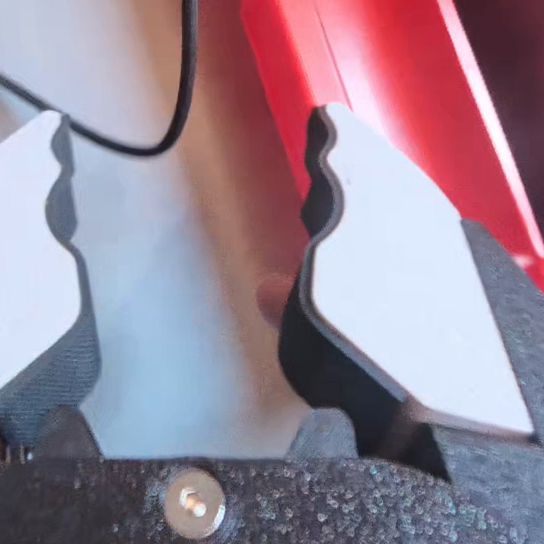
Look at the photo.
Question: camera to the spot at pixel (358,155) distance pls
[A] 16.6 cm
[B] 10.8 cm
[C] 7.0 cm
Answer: B

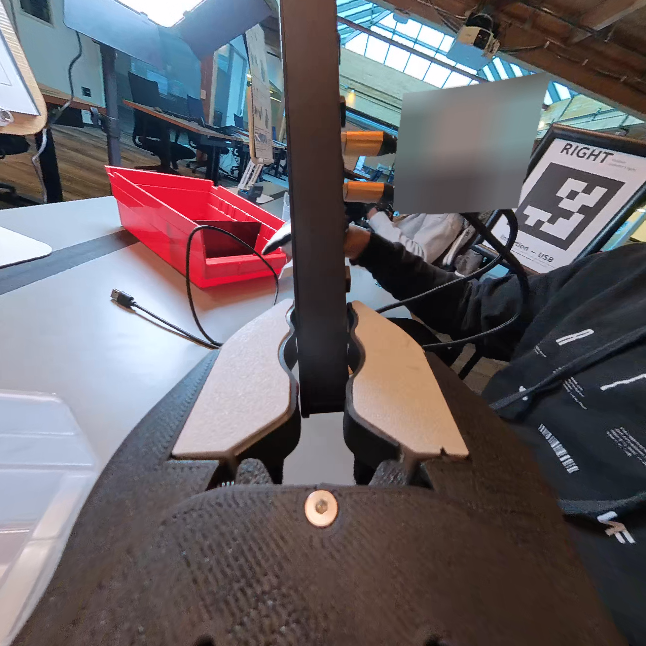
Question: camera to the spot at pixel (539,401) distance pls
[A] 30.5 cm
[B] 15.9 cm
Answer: A

